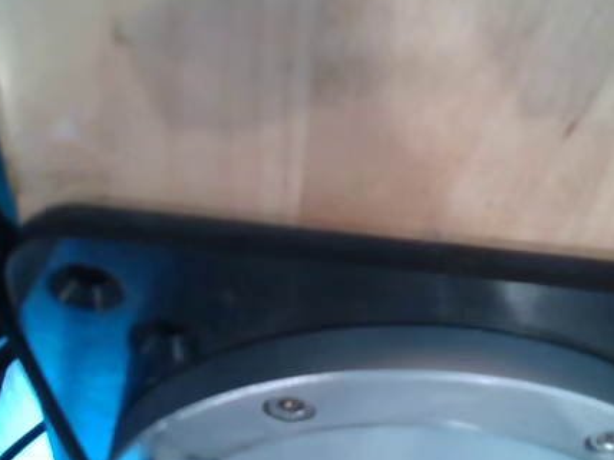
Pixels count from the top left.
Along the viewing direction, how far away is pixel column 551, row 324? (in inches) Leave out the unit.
5.3

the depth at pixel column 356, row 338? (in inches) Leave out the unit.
5.3

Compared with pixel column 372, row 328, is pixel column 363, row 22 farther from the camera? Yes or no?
No.

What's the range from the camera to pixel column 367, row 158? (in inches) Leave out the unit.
4.7

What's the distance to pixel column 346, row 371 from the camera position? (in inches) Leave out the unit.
5.3

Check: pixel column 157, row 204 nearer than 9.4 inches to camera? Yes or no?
Yes.

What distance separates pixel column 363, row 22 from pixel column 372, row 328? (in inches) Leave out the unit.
2.0

